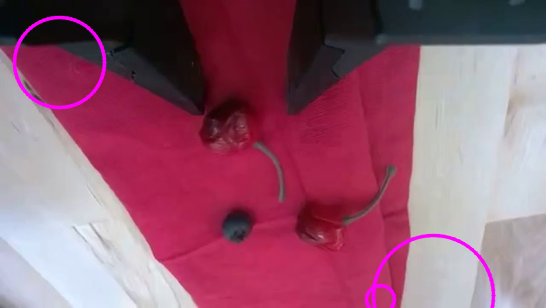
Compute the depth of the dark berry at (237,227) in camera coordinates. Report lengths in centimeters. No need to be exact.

13

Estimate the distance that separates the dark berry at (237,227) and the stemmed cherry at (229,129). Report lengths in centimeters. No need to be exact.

5

